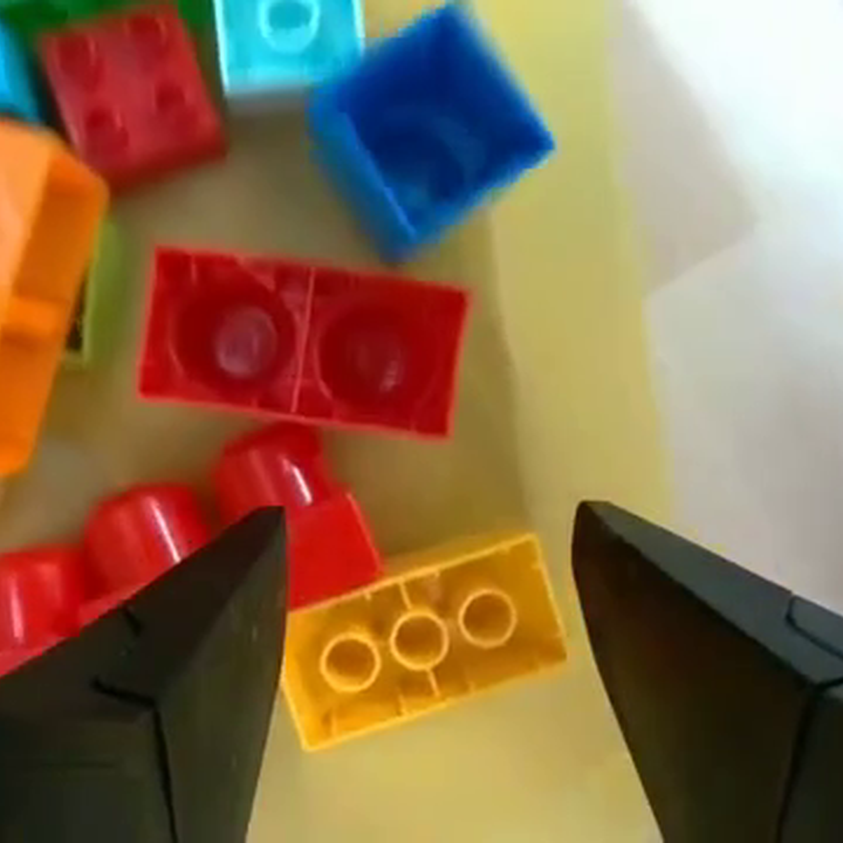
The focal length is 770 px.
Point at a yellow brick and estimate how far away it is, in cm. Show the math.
Position in the image: (415, 633)
Endpoints: (395, 575), (442, 705)
Size in the image = √((442 − 395)² + (705 − 575)²) = 138 px
Actual size ≈ 3.1 cm
Distance from the camera = focal length × actual size / size in the image = 770 × 3.1 / 138 = 17.3 cm
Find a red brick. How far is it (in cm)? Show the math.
Position in the image: (305, 340)
Endpoints: (147, 318), (457, 363)
Size in the image = √((457 − 147)² + (363 − 318)²) = 313 px
Actual size ≈ 6.2 cm
Distance from the camera = focal length × actual size / size in the image = 770 × 6.2 / 313 = 15.3 cm
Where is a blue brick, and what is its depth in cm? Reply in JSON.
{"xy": [427, 129], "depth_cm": 16.3}
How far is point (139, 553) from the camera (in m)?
0.159
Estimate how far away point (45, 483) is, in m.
0.187
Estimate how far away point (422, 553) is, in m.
0.179
